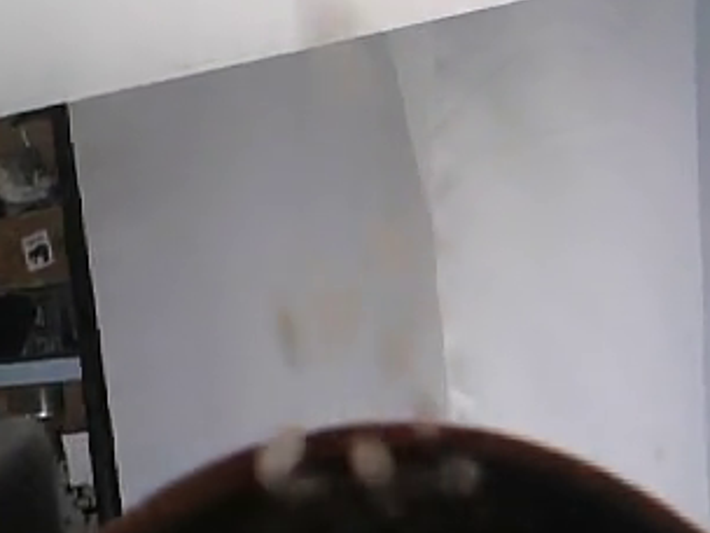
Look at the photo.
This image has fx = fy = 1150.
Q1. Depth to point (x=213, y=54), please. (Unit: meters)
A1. 0.507 meters

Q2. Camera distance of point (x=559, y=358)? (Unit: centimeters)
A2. 63.8 centimeters

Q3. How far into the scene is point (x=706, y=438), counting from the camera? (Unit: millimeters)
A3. 633 millimeters

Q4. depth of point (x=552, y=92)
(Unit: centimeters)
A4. 63.2 centimeters

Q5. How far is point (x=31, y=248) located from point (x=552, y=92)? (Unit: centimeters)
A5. 275.9 centimeters

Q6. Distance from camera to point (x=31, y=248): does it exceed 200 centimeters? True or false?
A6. True

